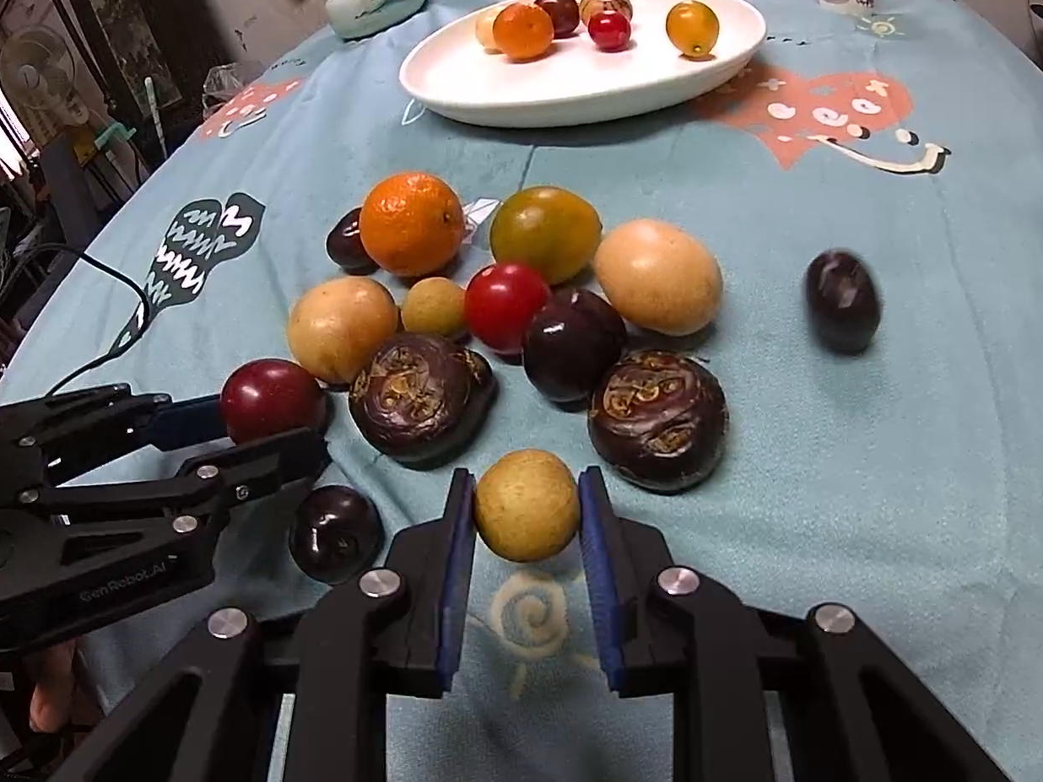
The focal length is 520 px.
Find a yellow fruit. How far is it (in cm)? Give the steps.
Position in the image: (526, 508)
Endpoints: (517, 451), (535, 561)
Size in pixels = √((535 − 517)² + (561 − 451)²) = 111 px
Real size ≈ 2.5 cm
Depth = focal length × real size / size in pixels = 520 × 2.5 / 111 = 11.7 cm
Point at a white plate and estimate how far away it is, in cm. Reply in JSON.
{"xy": [666, 81], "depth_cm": 22.6}
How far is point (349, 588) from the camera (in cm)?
7.4
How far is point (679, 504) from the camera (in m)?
0.139
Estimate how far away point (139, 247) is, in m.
0.353
